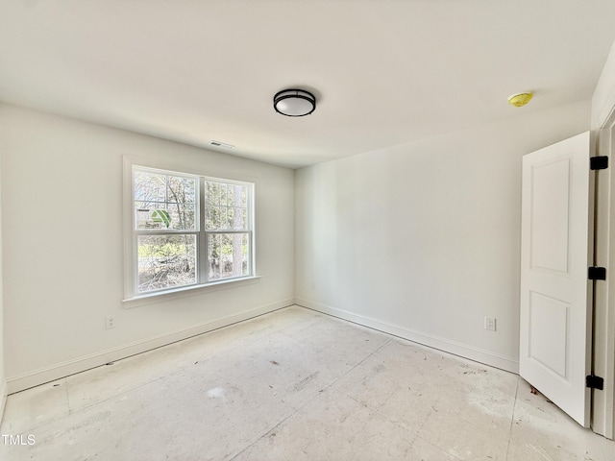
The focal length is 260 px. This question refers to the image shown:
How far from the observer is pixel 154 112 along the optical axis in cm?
228

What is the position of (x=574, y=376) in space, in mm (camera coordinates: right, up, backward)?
(1859, -1022, -1784)

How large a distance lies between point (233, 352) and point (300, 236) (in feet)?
7.25

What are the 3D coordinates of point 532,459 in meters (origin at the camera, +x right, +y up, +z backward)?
(1.31, -1.33, -1.49)

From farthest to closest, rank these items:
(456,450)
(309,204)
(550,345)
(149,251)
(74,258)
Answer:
1. (309,204)
2. (149,251)
3. (74,258)
4. (550,345)
5. (456,450)

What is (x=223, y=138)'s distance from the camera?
117 inches

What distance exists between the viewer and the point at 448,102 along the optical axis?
2.11 meters

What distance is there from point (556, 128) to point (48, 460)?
435cm

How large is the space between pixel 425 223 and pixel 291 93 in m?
2.07

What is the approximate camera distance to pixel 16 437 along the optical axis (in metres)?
1.66

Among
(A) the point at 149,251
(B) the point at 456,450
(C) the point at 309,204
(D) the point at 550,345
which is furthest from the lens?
(C) the point at 309,204

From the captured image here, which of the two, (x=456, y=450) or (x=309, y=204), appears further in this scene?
(x=309, y=204)

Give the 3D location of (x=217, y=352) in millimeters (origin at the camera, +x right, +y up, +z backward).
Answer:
(-984, -1342, -2803)

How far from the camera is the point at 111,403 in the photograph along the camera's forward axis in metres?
1.98

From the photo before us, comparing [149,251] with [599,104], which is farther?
[149,251]

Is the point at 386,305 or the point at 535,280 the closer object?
the point at 535,280

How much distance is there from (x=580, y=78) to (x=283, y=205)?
11.6 ft

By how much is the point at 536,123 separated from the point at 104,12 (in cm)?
321

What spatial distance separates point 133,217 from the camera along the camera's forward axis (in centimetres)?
277

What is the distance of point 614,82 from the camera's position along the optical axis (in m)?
1.42

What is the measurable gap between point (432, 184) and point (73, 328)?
395 centimetres

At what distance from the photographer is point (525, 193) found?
87.1 inches

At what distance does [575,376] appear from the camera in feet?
5.83
